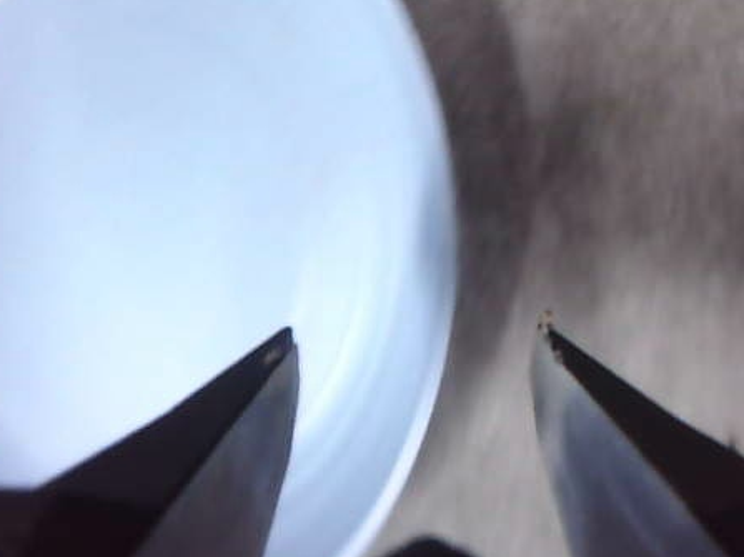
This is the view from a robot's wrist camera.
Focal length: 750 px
| the plate at pixel x=160, y=145 offset from fingertips | Left by 66 mm, up by 16 mm, forward by 80 mm |
